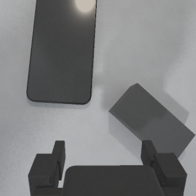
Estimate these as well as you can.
the block @ (151, 121) lateral offset from the fingertips ... Right 5 centimeters
L/R offset from the gripper to the phone @ (63, 42) ... Left 4 centimeters
fingers to the block @ (151, 121) forward along the gripper's axis ... 5 centimeters
Up/down to aim the fingers at the phone @ (63, 42) (camera frame) ... Up
